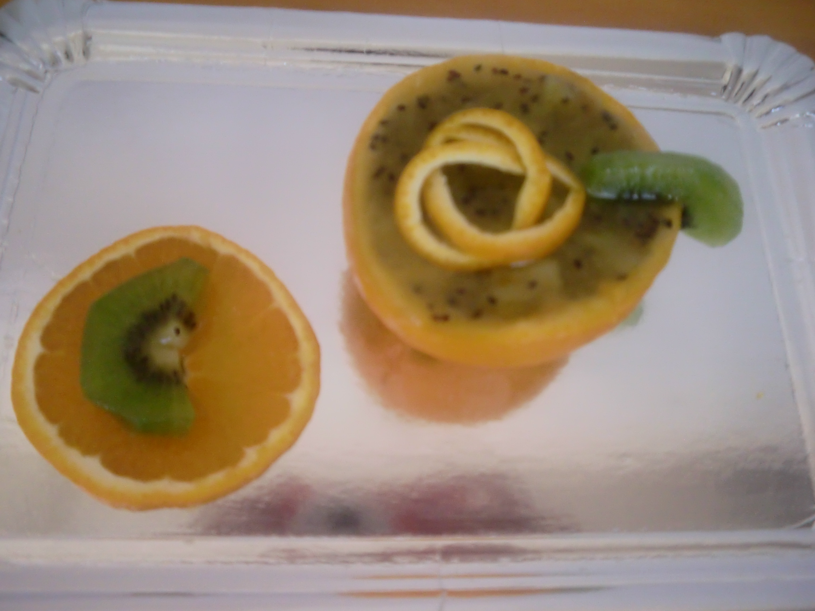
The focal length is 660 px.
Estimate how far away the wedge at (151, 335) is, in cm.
17.2
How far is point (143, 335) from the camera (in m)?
0.167
